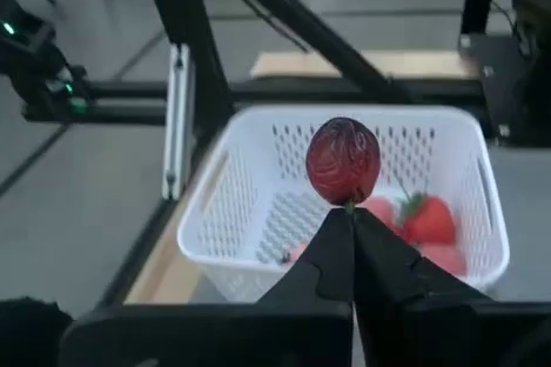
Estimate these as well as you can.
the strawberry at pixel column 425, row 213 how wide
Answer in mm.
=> around 36 mm
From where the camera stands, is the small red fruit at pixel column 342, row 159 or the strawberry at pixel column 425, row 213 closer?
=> the small red fruit
